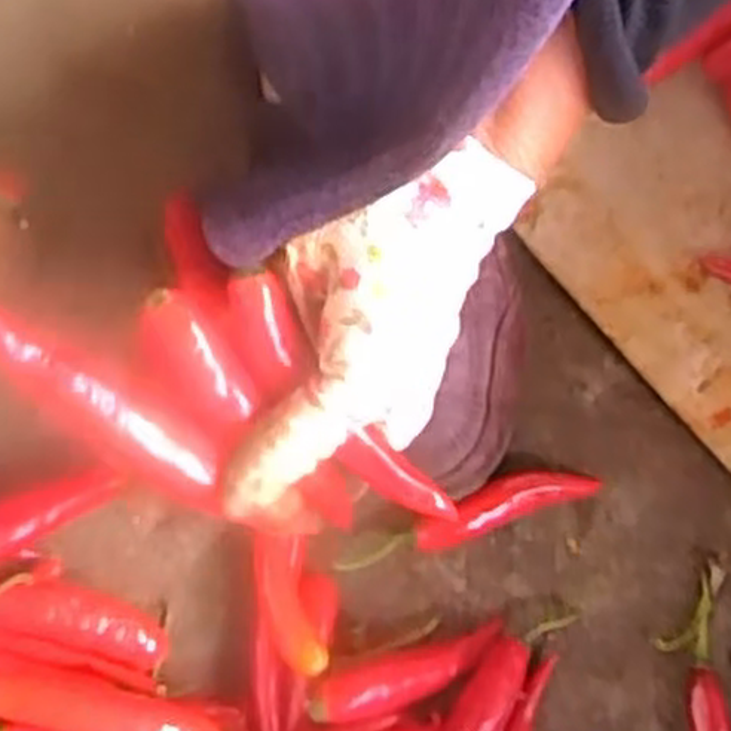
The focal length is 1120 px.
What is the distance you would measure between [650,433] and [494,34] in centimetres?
30.9

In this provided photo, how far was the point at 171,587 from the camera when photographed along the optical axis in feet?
1.53

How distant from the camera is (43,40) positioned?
1.682ft

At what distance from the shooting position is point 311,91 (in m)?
0.35

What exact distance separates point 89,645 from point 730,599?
0.26 meters

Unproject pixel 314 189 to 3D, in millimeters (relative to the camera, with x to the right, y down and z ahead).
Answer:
(-14, -47, 292)

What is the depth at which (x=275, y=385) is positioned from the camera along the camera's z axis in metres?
0.35

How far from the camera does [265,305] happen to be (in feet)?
1.14

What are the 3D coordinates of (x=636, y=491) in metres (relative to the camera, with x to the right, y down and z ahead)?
(0.115, 0.051, 0.483)

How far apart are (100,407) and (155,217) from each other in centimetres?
17.9

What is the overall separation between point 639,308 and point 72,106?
0.27 m

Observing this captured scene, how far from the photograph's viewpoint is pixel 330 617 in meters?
0.46

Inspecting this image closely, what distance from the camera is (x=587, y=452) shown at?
48.7 cm

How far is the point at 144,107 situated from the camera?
506 millimetres

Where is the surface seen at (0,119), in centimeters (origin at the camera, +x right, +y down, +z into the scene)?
(-16.9, -11.4, 50.5)

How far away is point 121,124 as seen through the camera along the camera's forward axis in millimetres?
505
